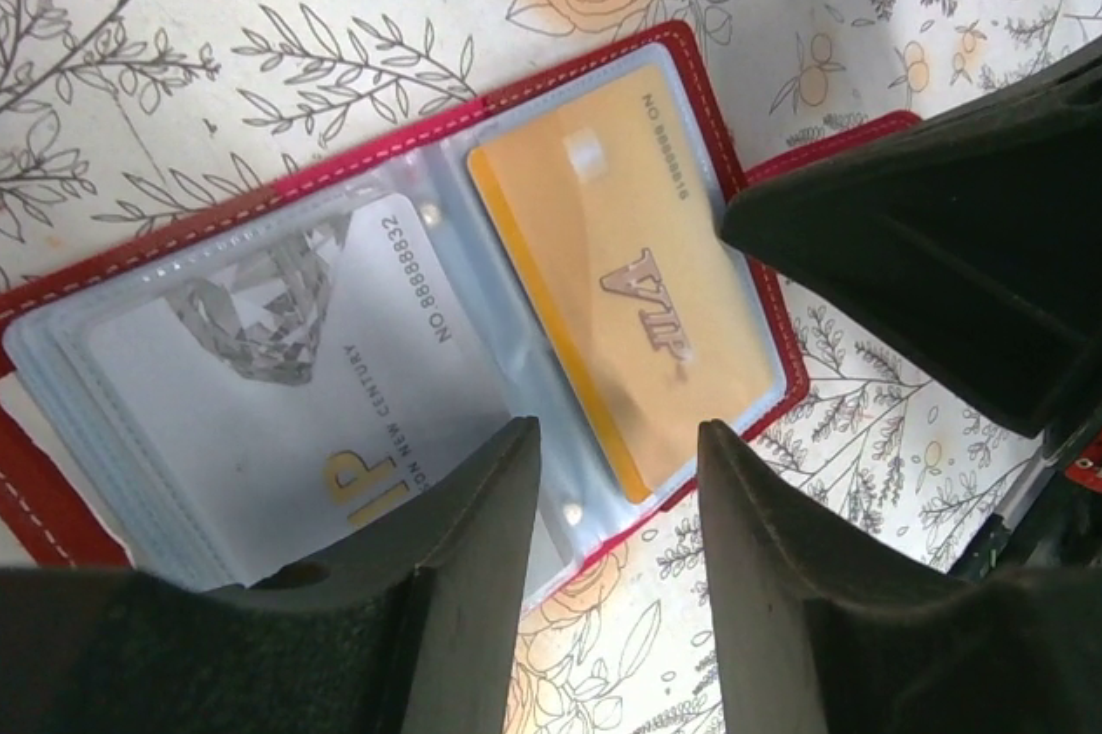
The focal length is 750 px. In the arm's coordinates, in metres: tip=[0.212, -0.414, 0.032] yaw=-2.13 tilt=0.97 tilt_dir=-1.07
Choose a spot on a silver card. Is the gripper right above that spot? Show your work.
Silver card: pixel (271, 380)
Spot straight below the gripper: (581, 419)
Error right in the image ≈ -0.061 m
Error up in the image ≈ 0.013 m
Image right, in the arm's axes = (cos(yaw), sin(yaw)) = (cos(-2.13), sin(-2.13)) = (-0.531, -0.848)
Image up, in the arm's axes = (-sin(yaw), cos(yaw)) = (0.848, -0.531)
Move = error right × image right + error up × image up = -0.061 × (-0.531, -0.848) + 0.013 × (0.848, -0.531) = (0.043, 0.045) m
Target = tip + move = (0.212, -0.414) + (0.043, 0.045) = (0.255, -0.369) m
Length of the move = √(0.043² + 0.045²) = 0.062 m
Lined up (within 0.02 m)? 0.062 ≥ 0.02, so no
